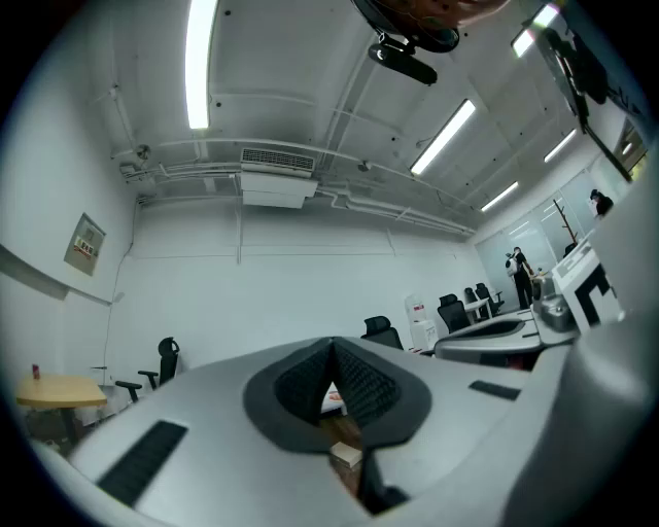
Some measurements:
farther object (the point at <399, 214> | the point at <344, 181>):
point at <399, 214>
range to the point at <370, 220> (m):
2.89
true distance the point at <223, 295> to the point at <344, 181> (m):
2.19
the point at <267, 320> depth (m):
1.60
